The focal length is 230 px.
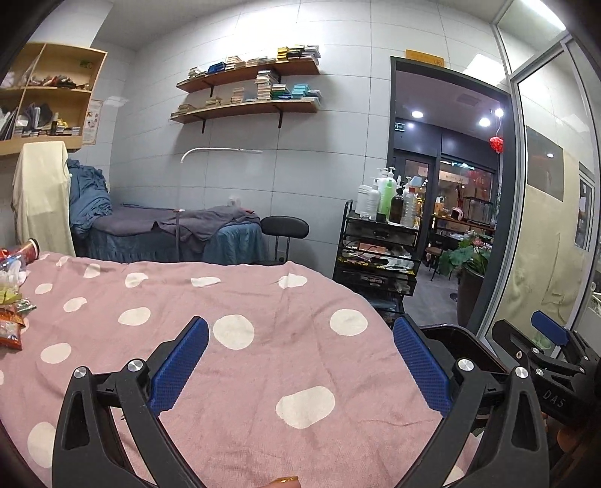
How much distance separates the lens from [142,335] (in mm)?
286

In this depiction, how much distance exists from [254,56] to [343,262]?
165.5 centimetres

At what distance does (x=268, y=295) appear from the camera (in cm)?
44.7

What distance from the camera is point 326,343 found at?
34.1cm

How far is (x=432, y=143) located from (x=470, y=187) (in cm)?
116.5

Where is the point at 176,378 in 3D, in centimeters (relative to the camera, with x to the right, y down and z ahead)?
(-4.9, 5.0, 7.2)

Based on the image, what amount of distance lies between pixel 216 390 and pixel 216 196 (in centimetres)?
166.9

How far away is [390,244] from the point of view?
3.089ft

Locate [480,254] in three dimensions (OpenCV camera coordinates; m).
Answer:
(1.766, 0.021, 1.767)

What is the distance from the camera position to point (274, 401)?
22.7 centimetres

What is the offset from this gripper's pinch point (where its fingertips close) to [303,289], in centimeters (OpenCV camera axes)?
(0.4, 4.2, 33.8)

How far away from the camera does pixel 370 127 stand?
4.190 ft

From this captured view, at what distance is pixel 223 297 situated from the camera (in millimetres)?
422

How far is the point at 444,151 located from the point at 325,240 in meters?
3.927

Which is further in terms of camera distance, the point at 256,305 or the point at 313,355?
the point at 256,305

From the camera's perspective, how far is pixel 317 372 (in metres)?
0.284

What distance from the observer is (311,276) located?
1.773ft

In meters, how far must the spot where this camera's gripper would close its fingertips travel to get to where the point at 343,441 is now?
0.143

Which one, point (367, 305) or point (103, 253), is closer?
point (367, 305)

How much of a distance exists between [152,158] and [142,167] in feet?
0.632

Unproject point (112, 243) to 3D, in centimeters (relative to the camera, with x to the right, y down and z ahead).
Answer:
(-120.1, -5.8, 110.7)

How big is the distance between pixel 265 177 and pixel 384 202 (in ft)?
2.841

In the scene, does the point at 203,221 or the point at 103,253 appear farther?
the point at 103,253

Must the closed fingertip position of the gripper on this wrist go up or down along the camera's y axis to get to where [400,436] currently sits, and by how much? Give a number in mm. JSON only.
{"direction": "down", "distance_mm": 143}

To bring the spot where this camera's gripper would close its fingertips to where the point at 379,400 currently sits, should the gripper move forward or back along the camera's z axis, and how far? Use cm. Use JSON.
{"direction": "forward", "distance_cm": 7.9}

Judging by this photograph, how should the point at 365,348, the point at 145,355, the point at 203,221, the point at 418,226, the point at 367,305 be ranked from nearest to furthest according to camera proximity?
the point at 145,355 < the point at 365,348 < the point at 367,305 < the point at 418,226 < the point at 203,221

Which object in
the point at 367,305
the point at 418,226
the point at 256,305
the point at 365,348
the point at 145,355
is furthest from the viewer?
the point at 418,226
